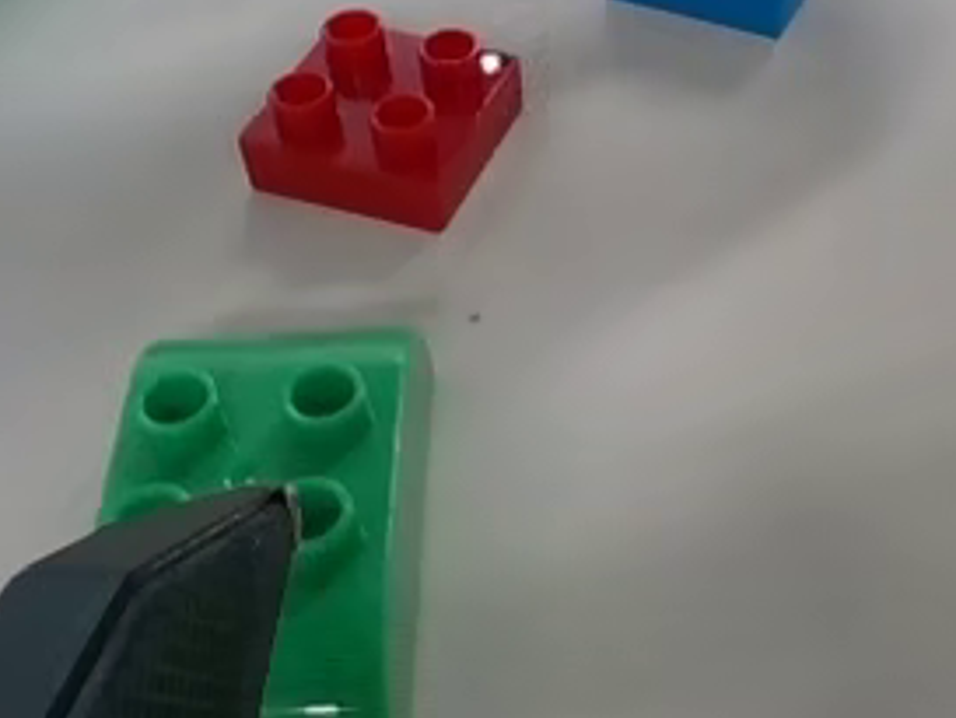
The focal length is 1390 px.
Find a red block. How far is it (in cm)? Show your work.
Position in the image: (386, 120)
Edges: (272, 90), (497, 142)
Apparent size = sqrt((497 - 272)^2 + (142 - 90)^2) = 231 px
Physical size: about 3.4 cm
Distance from the camera = focal length * physical size / apparent size = 1390 * 3.4 / 231 = 20.5 cm
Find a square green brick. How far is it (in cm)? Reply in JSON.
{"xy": [316, 415], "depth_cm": 15.8}
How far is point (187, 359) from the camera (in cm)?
16.2
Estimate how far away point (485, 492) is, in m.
0.185
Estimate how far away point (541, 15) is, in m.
0.241
